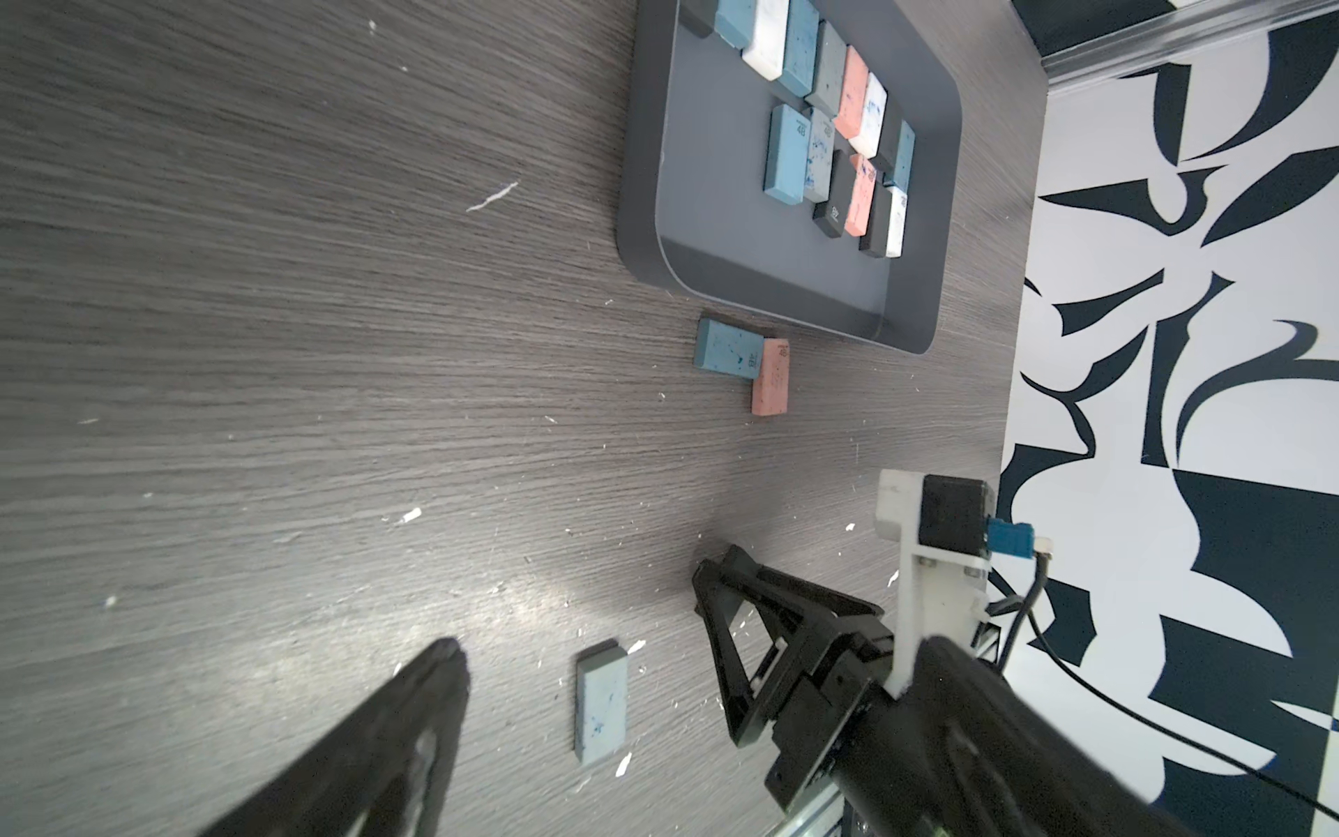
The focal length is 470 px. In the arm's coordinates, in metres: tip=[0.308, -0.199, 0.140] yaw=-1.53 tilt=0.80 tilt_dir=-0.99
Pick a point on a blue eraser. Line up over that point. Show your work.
Blue eraser: pixel (726, 347)
Where the gripper would land: (477, 514)
Offset right in the image ≈ 0.131 m
Offset up in the image ≈ 0.063 m
Image right, in the arm's axes = (cos(yaw), sin(yaw)) = (cos(-1.53), sin(-1.53)) = (0.041, -0.999)
Image up, in the arm's axes = (-sin(yaw), cos(yaw)) = (0.999, 0.041)
Move = offset right × image right + offset up × image up = 0.131 × (0.041, -0.999) + 0.063 × (0.999, 0.041) = (0.068, -0.128) m
New position = tip + move = (0.308, -0.199) + (0.068, -0.128) = (0.376, -0.327) m
Distance to move = √(0.068² + (-0.128)²) = 0.145 m
Lined up already (within 0.02 m)? 0.145 ≥ 0.02, so no
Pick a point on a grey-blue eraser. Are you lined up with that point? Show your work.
Grey-blue eraser: pixel (602, 706)
Where the gripper would land: (477, 514)
Offset right in the image ≈ 0.053 m
Offset up in the image ≈ -0.100 m
Image right, in the arm's axes = (cos(yaw), sin(yaw)) = (cos(-1.53), sin(-1.53)) = (0.041, -0.999)
Image up, in the arm's axes = (-sin(yaw), cos(yaw)) = (0.999, 0.041)
Move = offset right × image right + offset up × image up = 0.053 × (0.041, -0.999) + (-0.100) × (0.999, 0.041) = (-0.098, -0.057) m
New position = tip + move = (0.308, -0.199) + (-0.098, -0.057) = (0.210, -0.256) m
Distance to move = √((-0.098)² + (-0.057)²) = 0.113 m
Lined up (within 0.02 m)? 0.113 ≥ 0.02, so no
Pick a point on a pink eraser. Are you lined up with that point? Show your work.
Pink eraser: pixel (771, 376)
Where the gripper would land: (477, 514)
Offset right in the image ≈ 0.170 m
Offset up in the image ≈ 0.047 m
Image right, in the arm's axes = (cos(yaw), sin(yaw)) = (cos(-1.53), sin(-1.53)) = (0.041, -0.999)
Image up, in the arm's axes = (-sin(yaw), cos(yaw)) = (0.999, 0.041)
Move = offset right × image right + offset up × image up = 0.170 × (0.041, -0.999) + 0.047 × (0.999, 0.041) = (0.054, -0.168) m
New position = tip + move = (0.308, -0.199) + (0.054, -0.168) = (0.362, -0.367) m
Distance to move = √(0.054² + (-0.168)²) = 0.176 m
Lined up (within 0.02 m)? 0.176 ≥ 0.02, so no
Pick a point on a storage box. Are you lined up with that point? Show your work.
Storage box: pixel (638, 182)
Where the gripper would land: (477, 514)
Offset right in the image ≈ 0.060 m
Offset up in the image ≈ 0.126 m
Image right, in the arm's axes = (cos(yaw), sin(yaw)) = (cos(-1.53), sin(-1.53)) = (0.041, -0.999)
Image up, in the arm's axes = (-sin(yaw), cos(yaw)) = (0.999, 0.041)
Move = offset right × image right + offset up × image up = 0.060 × (0.041, -0.999) + 0.126 × (0.999, 0.041) = (0.128, -0.055) m
New position = tip + move = (0.308, -0.199) + (0.128, -0.055) = (0.436, -0.254) m
Distance to move = √(0.128² + (-0.055)²) = 0.139 m
Lined up (within 0.02 m)? 0.139 ≥ 0.02, so no
